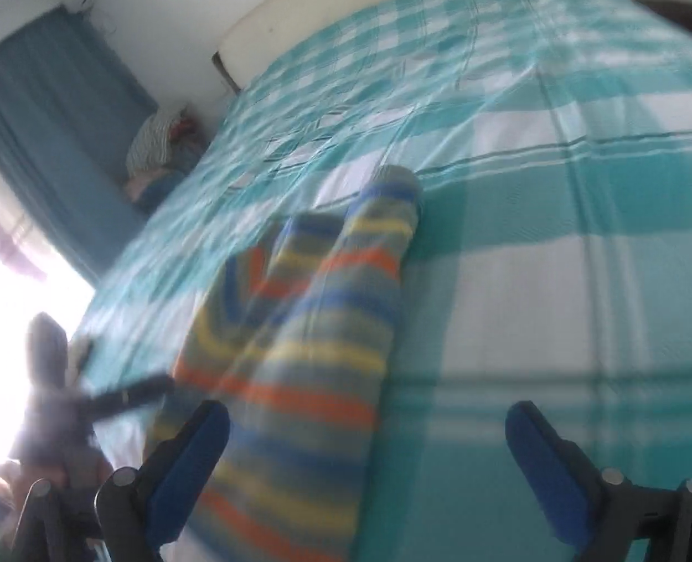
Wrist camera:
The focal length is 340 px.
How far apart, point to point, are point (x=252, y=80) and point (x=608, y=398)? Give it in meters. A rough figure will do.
roughly 1.7m
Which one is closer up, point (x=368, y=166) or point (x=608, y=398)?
point (x=608, y=398)
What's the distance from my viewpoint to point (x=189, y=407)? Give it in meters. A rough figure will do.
roughly 0.2m
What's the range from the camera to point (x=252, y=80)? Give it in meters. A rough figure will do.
roughly 1.4m
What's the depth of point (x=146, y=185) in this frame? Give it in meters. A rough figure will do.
roughly 1.7m
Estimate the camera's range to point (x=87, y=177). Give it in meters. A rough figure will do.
roughly 1.5m
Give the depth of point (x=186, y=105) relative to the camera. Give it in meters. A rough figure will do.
roughly 1.8m
